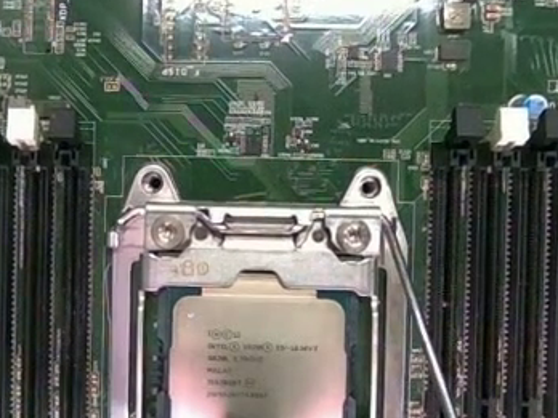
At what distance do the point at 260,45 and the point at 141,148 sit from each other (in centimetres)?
4.1

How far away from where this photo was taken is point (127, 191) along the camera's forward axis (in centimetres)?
16.3

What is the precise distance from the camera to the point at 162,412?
160mm

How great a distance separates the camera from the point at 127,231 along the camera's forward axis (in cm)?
16.0

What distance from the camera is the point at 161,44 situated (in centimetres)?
16.3

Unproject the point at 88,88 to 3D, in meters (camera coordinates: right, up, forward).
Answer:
(-0.050, 0.031, 0.161)

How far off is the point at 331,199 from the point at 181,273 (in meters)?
0.043

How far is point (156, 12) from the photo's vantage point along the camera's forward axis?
16.2 centimetres

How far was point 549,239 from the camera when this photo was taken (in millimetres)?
166

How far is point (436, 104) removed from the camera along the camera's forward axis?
0.168m

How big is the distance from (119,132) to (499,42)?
10.1 centimetres

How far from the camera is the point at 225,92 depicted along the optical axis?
16.4cm

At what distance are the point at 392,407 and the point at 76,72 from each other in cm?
11.9

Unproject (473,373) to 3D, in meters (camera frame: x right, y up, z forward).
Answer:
(0.049, -0.042, 0.167)

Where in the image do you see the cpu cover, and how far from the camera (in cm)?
[132, 356], 16.1 cm
